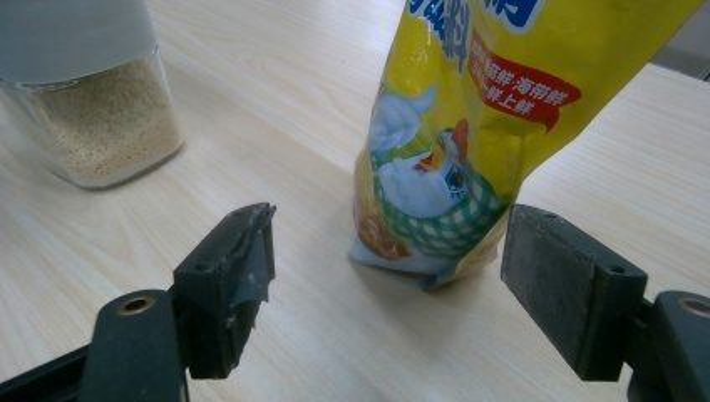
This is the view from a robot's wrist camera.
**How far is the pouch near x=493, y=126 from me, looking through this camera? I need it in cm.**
9.8 cm.

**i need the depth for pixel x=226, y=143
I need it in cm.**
It's about 24.9 cm away.

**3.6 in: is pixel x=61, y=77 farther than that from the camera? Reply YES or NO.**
YES

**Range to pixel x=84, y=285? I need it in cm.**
It's 16.8 cm away.

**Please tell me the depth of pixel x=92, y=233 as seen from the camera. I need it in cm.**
Around 18.8 cm.

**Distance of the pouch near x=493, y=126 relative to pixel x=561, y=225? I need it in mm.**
Roughly 31 mm.

